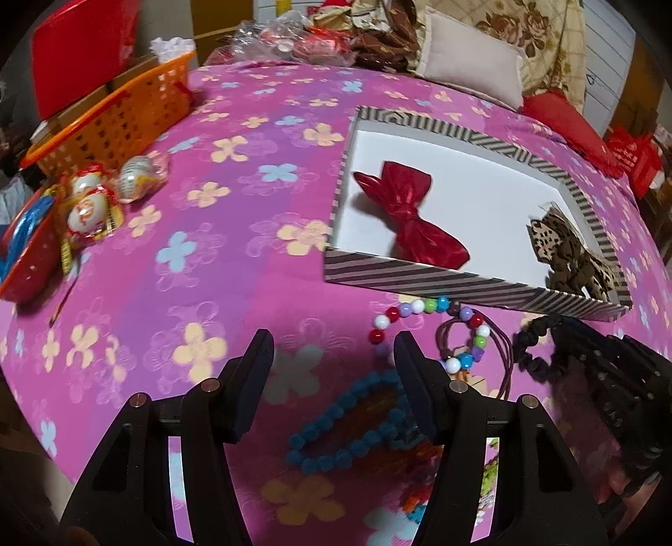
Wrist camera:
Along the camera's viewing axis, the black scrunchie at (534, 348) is 5.9 inches out.
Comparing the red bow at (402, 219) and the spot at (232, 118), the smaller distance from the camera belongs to the red bow at (402, 219).
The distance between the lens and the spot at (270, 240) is 7.6 inches.
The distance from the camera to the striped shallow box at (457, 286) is 5.9 inches.
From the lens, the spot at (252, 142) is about 10.2 inches away.
